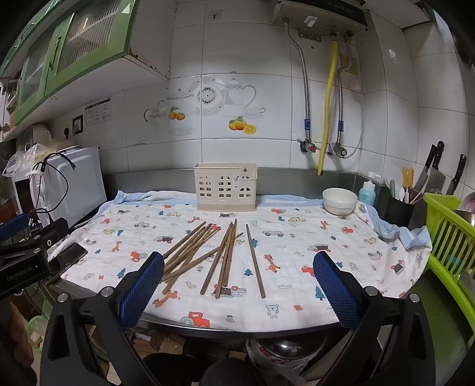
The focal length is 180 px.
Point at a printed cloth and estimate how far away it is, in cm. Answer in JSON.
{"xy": [289, 228], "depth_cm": 48.2}
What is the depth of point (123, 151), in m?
0.644
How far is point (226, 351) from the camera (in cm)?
58.6
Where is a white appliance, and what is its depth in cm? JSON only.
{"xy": [86, 193], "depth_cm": 51.0}
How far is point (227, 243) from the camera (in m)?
0.409
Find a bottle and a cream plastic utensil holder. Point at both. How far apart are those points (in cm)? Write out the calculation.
Bottle: at (367, 194), depth ≈ 52.0 cm
Cream plastic utensil holder: at (225, 186), depth ≈ 55.5 cm
Offset in the image plane ≈ 49.0 cm
Depth offset = 55.5 − 52.0 = 3.5 cm
Distance = √(offset in the image plane² + depth offset²) = √(49.0² + 3.5²) = 49.1 cm
